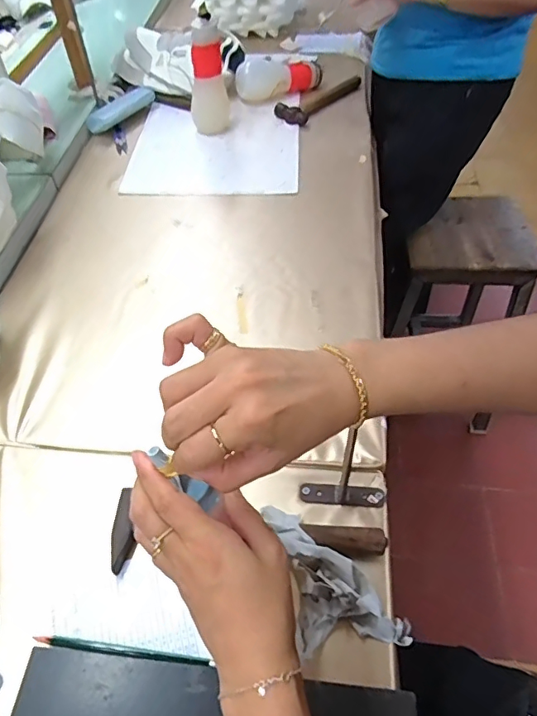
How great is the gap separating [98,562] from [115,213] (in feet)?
1.885

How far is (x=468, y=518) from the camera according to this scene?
4.079ft

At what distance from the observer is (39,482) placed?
0.519 m

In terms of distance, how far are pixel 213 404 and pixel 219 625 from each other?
128 mm

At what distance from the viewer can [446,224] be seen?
1.159 m

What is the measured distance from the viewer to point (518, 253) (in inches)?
42.42

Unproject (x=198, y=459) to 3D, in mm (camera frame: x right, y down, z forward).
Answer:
(-38, 56, 271)

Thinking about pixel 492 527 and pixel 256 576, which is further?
pixel 492 527

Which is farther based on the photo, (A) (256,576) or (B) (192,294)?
(B) (192,294)

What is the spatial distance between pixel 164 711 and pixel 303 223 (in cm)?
65.8

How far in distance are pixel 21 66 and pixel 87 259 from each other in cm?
87.2

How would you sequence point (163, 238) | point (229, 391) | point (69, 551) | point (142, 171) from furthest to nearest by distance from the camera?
point (142, 171) → point (163, 238) → point (69, 551) → point (229, 391)

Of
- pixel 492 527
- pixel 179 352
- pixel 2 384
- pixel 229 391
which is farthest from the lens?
pixel 492 527

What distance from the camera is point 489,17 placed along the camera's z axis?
34.67 inches

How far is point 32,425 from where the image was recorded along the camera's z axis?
0.562 m

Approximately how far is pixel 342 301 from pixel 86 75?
72.7 cm

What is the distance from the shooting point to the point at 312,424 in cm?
29.0

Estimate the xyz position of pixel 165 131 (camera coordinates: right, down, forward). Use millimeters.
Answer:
(-196, -420, 980)

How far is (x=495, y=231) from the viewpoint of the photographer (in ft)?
3.776

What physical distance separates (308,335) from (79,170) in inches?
22.14

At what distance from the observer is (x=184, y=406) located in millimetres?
272

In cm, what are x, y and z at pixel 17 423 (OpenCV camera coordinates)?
(-29.0, 7.6, 56.5)
